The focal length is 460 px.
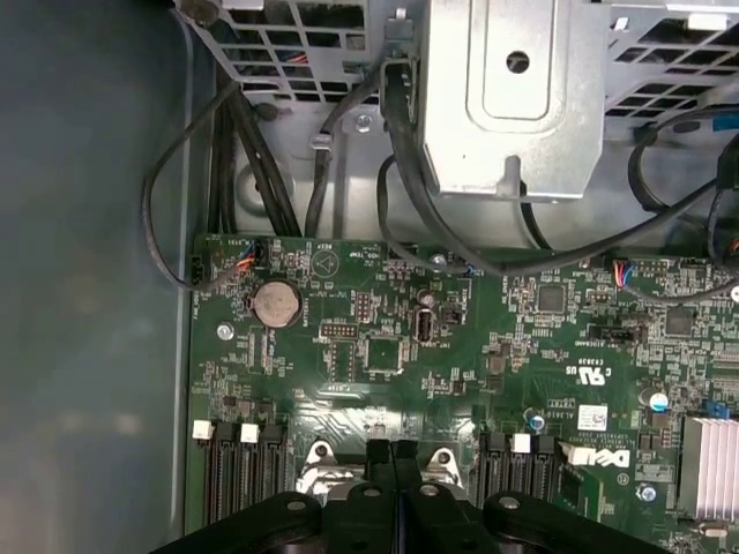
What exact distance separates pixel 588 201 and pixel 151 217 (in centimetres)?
19.2

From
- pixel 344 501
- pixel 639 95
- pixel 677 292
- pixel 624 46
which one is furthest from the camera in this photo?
pixel 677 292

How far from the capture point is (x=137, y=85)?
15.8 centimetres

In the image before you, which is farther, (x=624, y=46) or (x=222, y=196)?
(x=222, y=196)

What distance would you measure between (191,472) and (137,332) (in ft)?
0.260

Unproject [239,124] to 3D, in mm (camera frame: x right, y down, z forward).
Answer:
(-59, -73, 211)

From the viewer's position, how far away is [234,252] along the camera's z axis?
20.7 cm

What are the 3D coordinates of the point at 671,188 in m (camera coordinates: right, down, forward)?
(0.146, -0.045, 0.217)

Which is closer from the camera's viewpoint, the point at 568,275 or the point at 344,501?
the point at 344,501

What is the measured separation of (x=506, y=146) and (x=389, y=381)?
121mm

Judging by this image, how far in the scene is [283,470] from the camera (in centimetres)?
20.7

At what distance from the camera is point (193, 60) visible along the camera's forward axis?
19.8 centimetres

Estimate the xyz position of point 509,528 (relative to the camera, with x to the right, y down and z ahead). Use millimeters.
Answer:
(32, 55, 102)

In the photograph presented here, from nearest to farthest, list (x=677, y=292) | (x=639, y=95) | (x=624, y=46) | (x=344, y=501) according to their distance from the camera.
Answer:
(x=344, y=501)
(x=624, y=46)
(x=639, y=95)
(x=677, y=292)

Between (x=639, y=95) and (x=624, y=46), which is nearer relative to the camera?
(x=624, y=46)

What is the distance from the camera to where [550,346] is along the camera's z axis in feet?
0.675

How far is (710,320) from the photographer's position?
20.4 cm

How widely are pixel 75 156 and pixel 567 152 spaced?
0.135 m

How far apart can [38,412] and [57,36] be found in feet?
0.318

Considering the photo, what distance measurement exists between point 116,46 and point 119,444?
133 mm

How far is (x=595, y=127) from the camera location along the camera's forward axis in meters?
0.122

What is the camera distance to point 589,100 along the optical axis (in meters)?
0.122

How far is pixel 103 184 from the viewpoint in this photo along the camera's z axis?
141 millimetres
